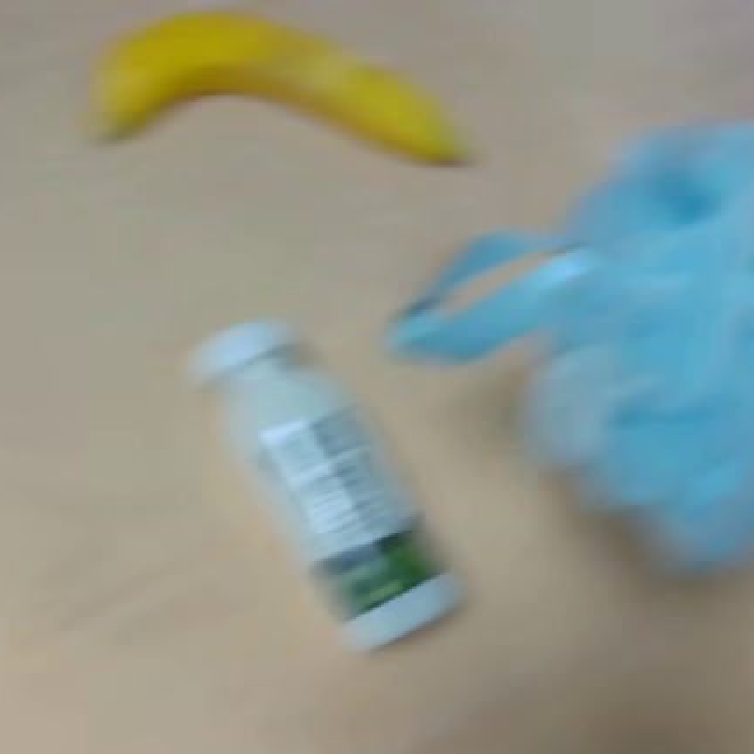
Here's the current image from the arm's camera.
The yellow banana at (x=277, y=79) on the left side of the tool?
yes

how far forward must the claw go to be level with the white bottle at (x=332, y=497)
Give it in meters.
0.281m

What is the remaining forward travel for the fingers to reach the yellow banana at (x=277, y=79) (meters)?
0.447m

